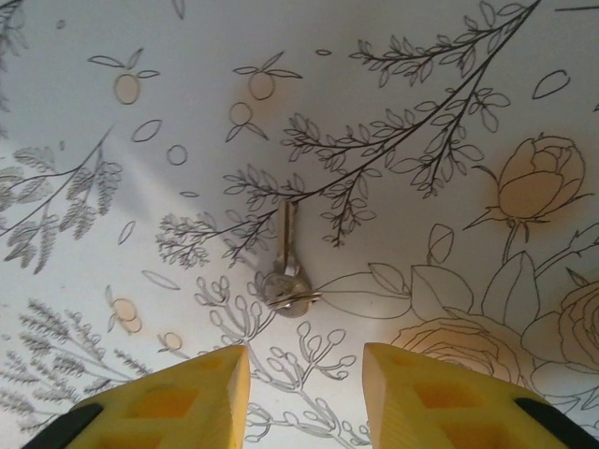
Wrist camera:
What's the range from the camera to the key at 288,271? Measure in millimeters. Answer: 103 millimetres
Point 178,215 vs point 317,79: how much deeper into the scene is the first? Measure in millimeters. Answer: 23 millimetres
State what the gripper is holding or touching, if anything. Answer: The gripper is not holding anything.
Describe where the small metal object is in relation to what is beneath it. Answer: The metal key is lying on a pale surface printed with flowers and leaves.
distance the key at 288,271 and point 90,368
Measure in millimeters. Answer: 98 millimetres
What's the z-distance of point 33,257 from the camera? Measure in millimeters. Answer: 132 millimetres
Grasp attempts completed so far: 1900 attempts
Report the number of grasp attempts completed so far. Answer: 1900 attempts
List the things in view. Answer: metal key, floral-patterned surface, yellow gripper fingers
